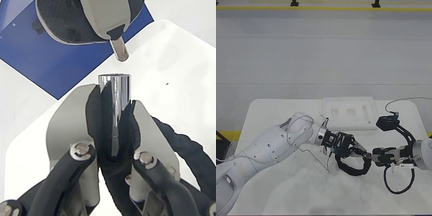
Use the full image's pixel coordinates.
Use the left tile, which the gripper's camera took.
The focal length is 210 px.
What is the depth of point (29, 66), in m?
0.600
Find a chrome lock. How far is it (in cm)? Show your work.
Pixel: (114, 98)
Endpoints: (114, 73), (116, 155)
Size in pixels = sqrt((116 - 114)^2 + (155 - 73)^2) = 82 px
True size: about 4.7 cm
Distance = focal length * true size / size in pixels = 210 * 4.7 / 82 = 12.0 cm
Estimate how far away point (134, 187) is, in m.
0.090
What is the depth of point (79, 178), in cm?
7.9
